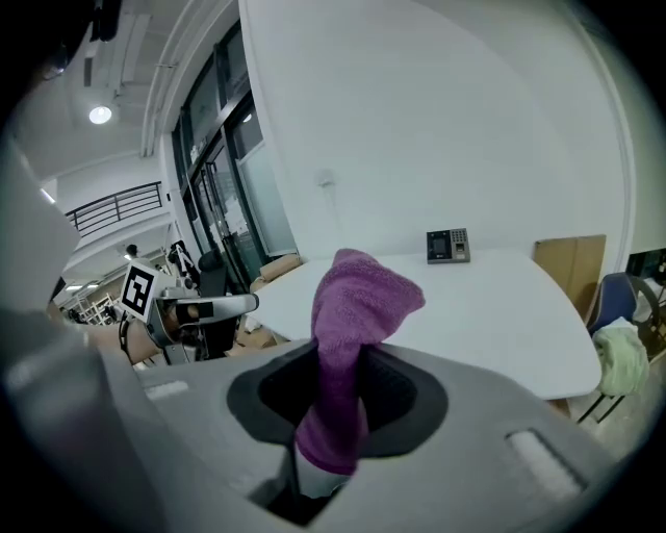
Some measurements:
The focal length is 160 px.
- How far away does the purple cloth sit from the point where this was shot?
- about 99 mm
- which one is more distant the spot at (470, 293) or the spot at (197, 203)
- the spot at (197, 203)
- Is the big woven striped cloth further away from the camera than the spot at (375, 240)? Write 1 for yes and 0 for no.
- big woven striped cloth not visible
